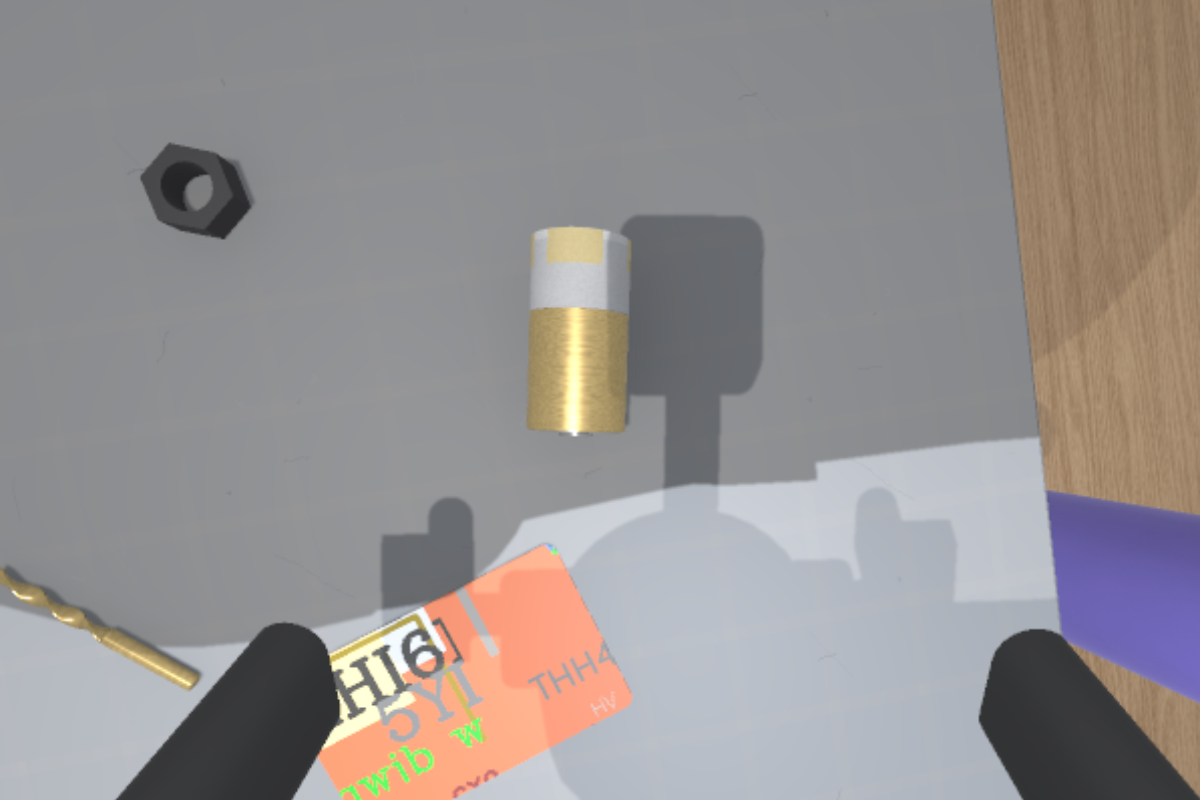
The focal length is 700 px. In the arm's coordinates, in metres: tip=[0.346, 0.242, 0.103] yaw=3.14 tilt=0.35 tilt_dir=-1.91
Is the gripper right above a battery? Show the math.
Battery: at (577, 330)
Where the gripper would land: (620, 561)
Offset right in the image: about -0.012 m
Offset up in the image: about 0.063 m
Image right, in the arm's axes = (cos(yaw), sin(yaw)) = (cos(3.14), sin(3.14)) = (-1.000, 0.002)
Image up, in the arm's axes = (-sin(yaw), cos(yaw)) = (-0.002, -1.000)
Move = offset right * image right + offset up * image up = -0.012 * (-1.000, 0.002) + 0.063 * (-0.002, -1.000) = (0.012, -0.063) m
New position = tip + move = (0.346, 0.242) + (0.012, -0.063) = (0.358, 0.179) m
Length of the move = sqrt(0.012^2 + (-0.063)^2) = 0.064 m
Lined up (within 0.02 m)? 0.064 >= 0.02, so no
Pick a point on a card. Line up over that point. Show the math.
Card: at (467, 690)
Where the gripper would land: (620, 561)
Offset right in the image: about -0.044 m
Offset up in the image: about -0.036 m
Image right, in the arm's axes = (cos(yaw), sin(yaw)) = (cos(3.14), sin(3.14)) = (-1.000, 0.002)
Image up, in the arm's axes = (-sin(yaw), cos(yaw)) = (-0.002, -1.000)
Move = offset right * image right + offset up * image up = -0.044 * (-1.000, 0.002) + (-0.036) * (-0.002, -1.000) = (0.044, 0.036) m
New position = tip + move = (0.346, 0.242) + (0.044, 0.036) = (0.390, 0.278) m
Length of the move = sqrt(0.044^2 + 0.036^2) = 0.057 m
Lined up before the move (within 0.02 m)? 0.057 >= 0.02, so no
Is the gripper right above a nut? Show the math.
Nut: at (177, 177)
Where the gripper would land: (620, 561)
Offset right in the image: about -0.113 m
Offset up in the image: about 0.103 m
Image right, in the arm's axes = (cos(yaw), sin(yaw)) = (cos(3.14), sin(3.14)) = (-1.000, 0.002)
Image up, in the arm's axes = (-sin(yaw), cos(yaw)) = (-0.002, -1.000)
Move = offset right * image right + offset up * image up = -0.113 * (-1.000, 0.002) + 0.103 * (-0.002, -1.000) = (0.113, -0.103) m
New position = tip + move = (0.346, 0.242) + (0.113, -0.103) = (0.459, 0.139) m
Length of the move = sqrt(0.113^2 + (-0.103)^2) = 0.153 m
Lined up (within 0.02 m)? 0.153 >= 0.02, so no
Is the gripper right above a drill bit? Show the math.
Drill bit: at (105, 634)
Where the gripper would land: (620, 561)
Offset right in the image: about -0.138 m
Offset up in the image: about -0.015 m
Image right, in the arm's axes = (cos(yaw), sin(yaw)) = (cos(3.14), sin(3.14)) = (-1.000, 0.002)
Image up, in the arm's axes = (-sin(yaw), cos(yaw)) = (-0.002, -1.000)
Move = offset right * image right + offset up * image up = -0.138 * (-1.000, 0.002) + (-0.015) * (-0.002, -1.000) = (0.138, 0.015) m
New position = tip + move = (0.346, 0.242) + (0.138, 0.015) = (0.484, 0.257) m
Length of the move = sqrt(0.138^2 + 0.015^2) = 0.139 m
Lined up (within 0.02 m)? 0.139 >= 0.02, so no
